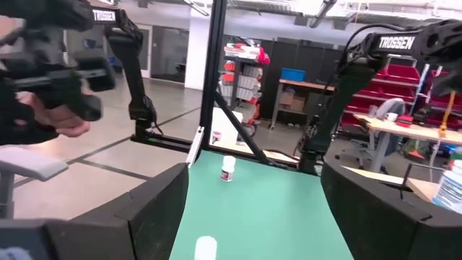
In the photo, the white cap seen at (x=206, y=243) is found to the left of the gripper.
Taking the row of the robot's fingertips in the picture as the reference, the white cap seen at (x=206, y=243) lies below it.
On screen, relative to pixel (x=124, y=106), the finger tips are lower.
